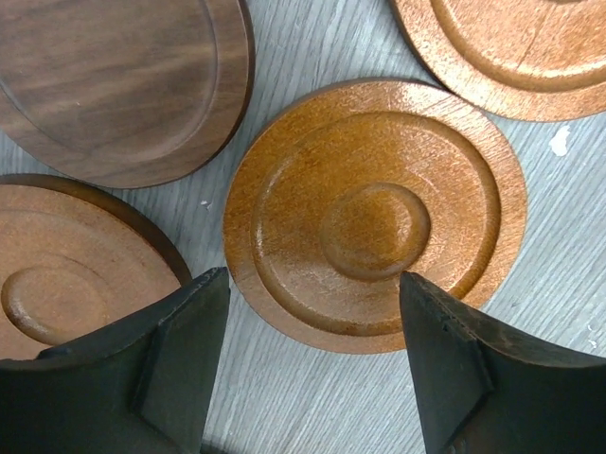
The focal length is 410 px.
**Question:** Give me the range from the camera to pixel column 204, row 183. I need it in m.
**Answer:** Around 0.151 metres.

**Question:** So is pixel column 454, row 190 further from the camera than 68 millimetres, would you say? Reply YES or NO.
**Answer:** YES.

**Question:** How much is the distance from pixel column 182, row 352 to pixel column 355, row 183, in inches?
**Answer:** They're about 3.1 inches apart.

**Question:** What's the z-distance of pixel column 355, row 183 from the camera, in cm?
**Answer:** I'd estimate 14.2 centimetres.

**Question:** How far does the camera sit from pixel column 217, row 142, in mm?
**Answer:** That's 136 millimetres.

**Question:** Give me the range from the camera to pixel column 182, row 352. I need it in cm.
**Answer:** Maybe 10.1 centimetres.

